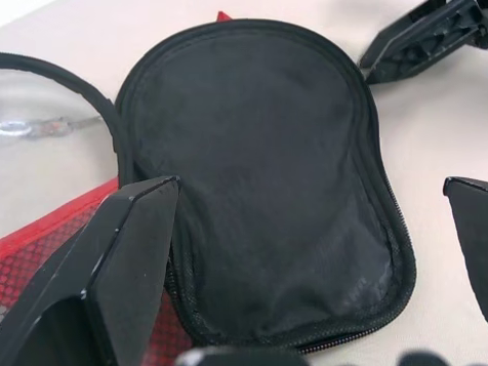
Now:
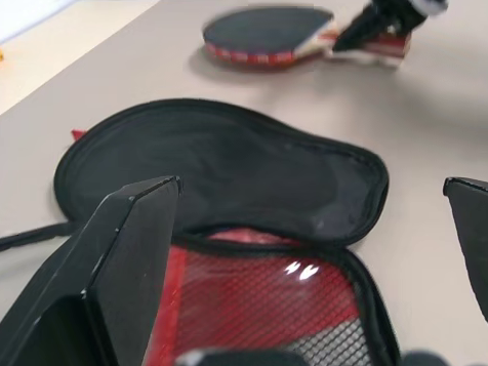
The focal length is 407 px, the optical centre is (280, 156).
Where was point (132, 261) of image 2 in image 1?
on the gripper
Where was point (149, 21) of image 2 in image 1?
out of view
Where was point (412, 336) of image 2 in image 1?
out of view
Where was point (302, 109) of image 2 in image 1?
out of view
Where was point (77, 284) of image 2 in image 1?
on the gripper
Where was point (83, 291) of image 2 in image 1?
on the gripper
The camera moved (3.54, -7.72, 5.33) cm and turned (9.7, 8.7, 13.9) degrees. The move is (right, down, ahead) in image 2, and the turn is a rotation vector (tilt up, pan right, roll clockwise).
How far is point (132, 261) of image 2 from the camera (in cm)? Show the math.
Match in image 1: it moves with the camera, so can't triangulate
Estimated depth: about 7.1 cm
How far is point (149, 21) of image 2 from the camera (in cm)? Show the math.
Match in image 1: out of view, so can't triangulate
Estimated depth: about 67.7 cm
